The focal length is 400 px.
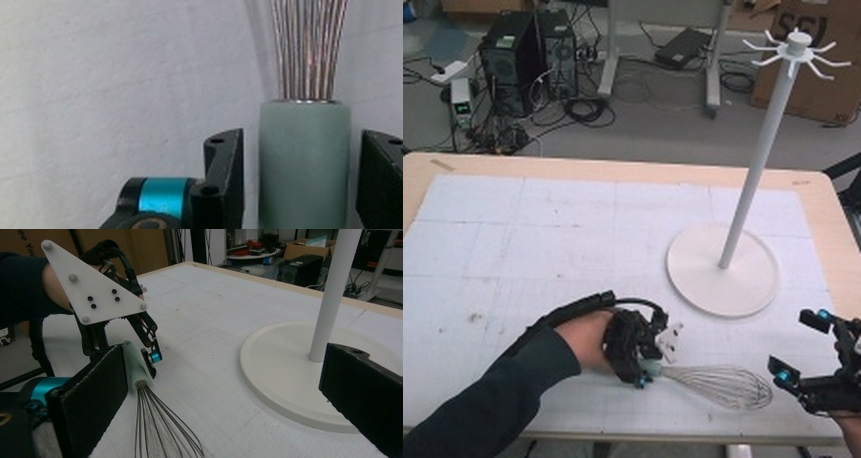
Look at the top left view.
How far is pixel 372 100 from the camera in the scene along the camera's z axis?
0.109 m

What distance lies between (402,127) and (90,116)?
92 millimetres

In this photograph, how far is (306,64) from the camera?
0.093 metres

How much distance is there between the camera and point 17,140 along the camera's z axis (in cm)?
13.0

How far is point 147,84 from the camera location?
0.123 m

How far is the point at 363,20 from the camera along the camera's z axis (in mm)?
112

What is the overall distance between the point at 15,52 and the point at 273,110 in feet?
0.291

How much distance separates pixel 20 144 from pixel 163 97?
4.6cm

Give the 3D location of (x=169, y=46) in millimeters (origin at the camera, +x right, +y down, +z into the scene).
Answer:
(-9, -20, 124)

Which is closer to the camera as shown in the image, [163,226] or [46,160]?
[163,226]

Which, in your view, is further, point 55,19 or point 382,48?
point 55,19

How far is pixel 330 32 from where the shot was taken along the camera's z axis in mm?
93

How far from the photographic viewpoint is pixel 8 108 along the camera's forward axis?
132 mm

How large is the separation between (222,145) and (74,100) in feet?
0.197

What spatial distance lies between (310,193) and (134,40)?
74 millimetres

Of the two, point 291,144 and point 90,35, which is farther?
point 90,35

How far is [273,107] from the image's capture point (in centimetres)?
8.4

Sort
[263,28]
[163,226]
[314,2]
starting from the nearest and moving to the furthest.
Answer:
[163,226], [314,2], [263,28]

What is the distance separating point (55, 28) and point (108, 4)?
0.059 ft

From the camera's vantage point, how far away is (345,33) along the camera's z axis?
0.370 ft

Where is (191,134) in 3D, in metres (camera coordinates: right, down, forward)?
(-0.002, 0.006, 0.119)

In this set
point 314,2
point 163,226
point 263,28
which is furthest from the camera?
point 263,28

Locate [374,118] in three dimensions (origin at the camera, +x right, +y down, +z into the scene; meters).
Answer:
(0.050, 0.001, 0.108)
